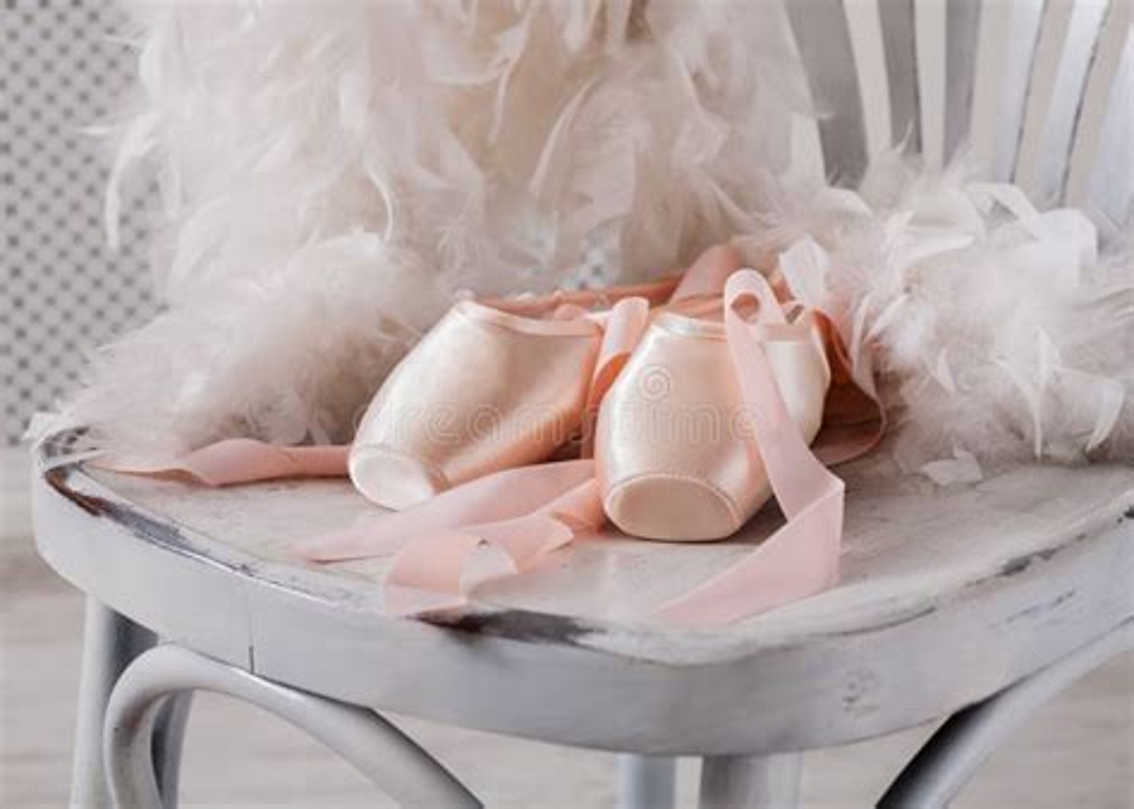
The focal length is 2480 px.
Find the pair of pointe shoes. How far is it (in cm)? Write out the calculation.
Pixel: (599, 400)
Endpoints: (364, 420), (828, 381)
Size in pixels = sqrt((828 - 364)**2 + (420 - 381)**2) = 466 px
Physical size ~ 16.1 cm
Distance = focal length * physical size / size in pixels = 2480 * 16.1 / 466 = 85.7 cm
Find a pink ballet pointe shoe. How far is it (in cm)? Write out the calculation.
Pixel: (486, 391)
Endpoints: (355, 482), (675, 281)
Size in pixels = sqrt((675 - 355)**2 + (482 - 281)**2) = 378 px
Physical size ~ 13.2 cm
Distance = focal length * physical size / size in pixels = 2480 * 13.2 / 378 = 86.6 cm
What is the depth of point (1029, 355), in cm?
87.2
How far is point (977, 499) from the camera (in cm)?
84.9
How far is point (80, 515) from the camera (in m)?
0.835
